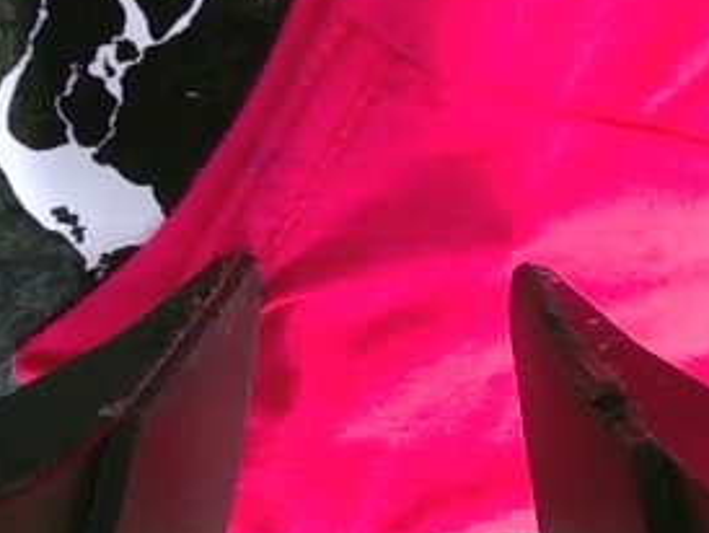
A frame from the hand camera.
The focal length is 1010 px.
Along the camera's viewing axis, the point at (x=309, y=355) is 159 millimetres out.
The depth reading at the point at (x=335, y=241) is 148 millimetres.
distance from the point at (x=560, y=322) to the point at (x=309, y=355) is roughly 51 millimetres
